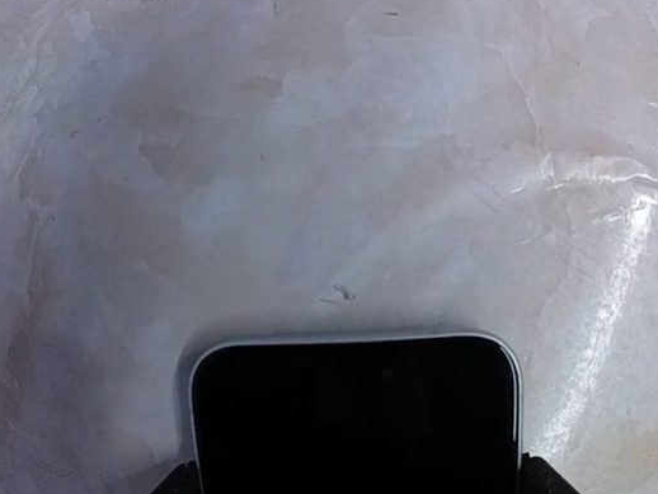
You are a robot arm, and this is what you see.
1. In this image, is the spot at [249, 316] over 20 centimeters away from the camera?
no
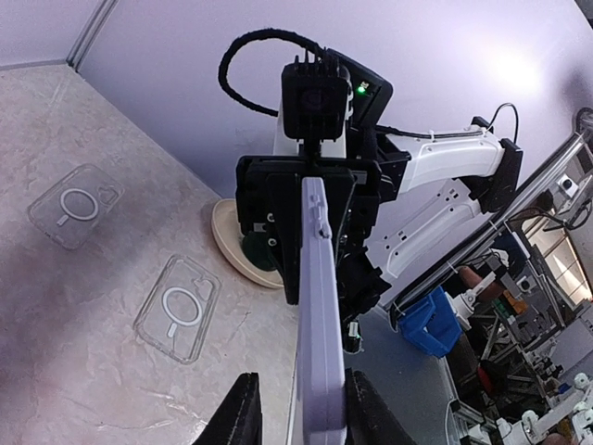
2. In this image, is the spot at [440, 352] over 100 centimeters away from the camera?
no
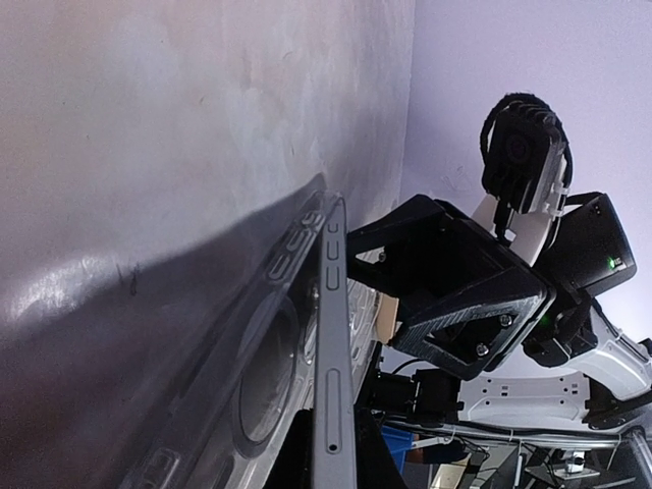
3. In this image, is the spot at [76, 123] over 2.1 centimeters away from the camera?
yes
